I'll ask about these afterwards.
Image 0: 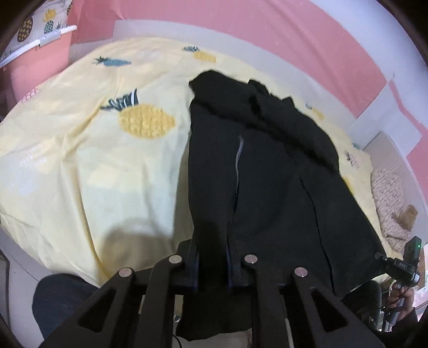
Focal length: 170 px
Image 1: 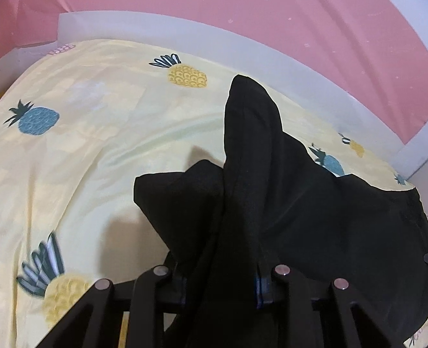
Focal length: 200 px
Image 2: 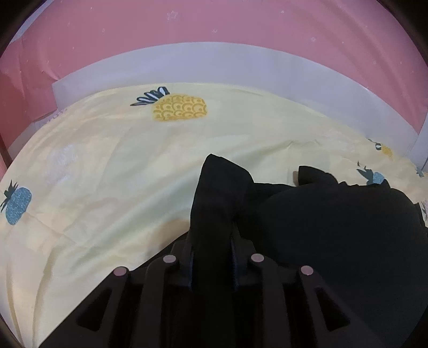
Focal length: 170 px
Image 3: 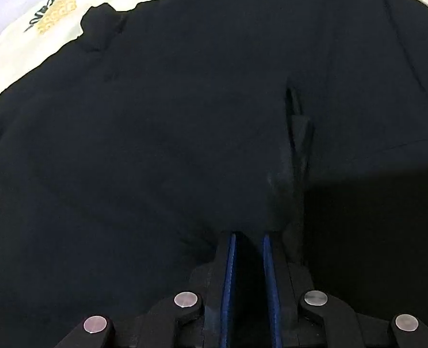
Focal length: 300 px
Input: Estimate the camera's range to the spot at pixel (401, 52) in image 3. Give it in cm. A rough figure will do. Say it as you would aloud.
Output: thirteen centimetres
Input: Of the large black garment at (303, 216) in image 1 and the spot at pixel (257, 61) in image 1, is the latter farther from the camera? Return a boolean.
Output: true
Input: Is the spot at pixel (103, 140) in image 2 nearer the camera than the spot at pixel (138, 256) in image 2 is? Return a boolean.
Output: false
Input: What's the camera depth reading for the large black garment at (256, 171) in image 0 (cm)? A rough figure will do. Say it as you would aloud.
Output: twenty-seven centimetres
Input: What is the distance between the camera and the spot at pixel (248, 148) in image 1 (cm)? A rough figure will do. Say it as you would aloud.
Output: thirteen centimetres
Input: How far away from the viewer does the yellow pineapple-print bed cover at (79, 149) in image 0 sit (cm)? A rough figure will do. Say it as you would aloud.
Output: nineteen centimetres
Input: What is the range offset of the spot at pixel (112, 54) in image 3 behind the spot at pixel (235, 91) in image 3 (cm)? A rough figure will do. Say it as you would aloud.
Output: eight centimetres
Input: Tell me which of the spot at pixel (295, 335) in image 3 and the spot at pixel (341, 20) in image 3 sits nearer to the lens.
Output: the spot at pixel (295, 335) in image 3
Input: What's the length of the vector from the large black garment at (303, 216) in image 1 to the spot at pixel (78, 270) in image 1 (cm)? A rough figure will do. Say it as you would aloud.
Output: twenty-seven centimetres
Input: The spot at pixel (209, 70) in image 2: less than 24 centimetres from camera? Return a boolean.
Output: false
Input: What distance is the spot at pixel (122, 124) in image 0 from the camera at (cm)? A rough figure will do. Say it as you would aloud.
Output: twenty-five centimetres
